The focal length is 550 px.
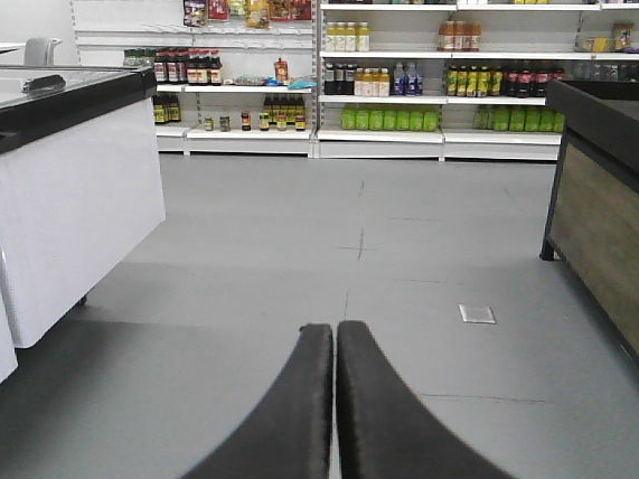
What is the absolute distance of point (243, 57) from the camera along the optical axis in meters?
4.18

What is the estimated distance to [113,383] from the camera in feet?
5.43

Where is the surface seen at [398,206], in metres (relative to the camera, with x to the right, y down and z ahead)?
(0.438, -0.183, 3.067)

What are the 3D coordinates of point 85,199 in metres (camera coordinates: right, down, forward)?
(-0.599, -0.102, 1.436)

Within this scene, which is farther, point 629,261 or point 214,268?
point 214,268

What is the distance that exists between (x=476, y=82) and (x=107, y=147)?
297.2 centimetres

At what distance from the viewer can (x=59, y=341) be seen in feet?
6.07

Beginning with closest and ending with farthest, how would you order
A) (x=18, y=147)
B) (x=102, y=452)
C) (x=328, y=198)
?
(x=18, y=147) → (x=102, y=452) → (x=328, y=198)

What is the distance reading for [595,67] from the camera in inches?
151.11

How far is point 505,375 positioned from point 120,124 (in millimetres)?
1348

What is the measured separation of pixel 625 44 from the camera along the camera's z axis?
3.78 m

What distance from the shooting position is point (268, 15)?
4.03 metres

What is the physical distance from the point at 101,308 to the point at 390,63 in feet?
9.19

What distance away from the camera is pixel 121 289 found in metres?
2.19

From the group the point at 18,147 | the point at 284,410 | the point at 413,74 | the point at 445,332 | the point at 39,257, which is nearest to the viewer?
the point at 284,410

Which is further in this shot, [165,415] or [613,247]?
[613,247]

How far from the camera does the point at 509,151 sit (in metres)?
3.87

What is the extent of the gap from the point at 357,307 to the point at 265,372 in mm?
493

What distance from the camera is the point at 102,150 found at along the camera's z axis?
1499 mm

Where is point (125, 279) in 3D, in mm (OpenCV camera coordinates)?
(-782, 160, 2266)

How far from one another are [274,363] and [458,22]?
2978 millimetres

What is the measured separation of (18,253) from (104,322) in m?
0.82
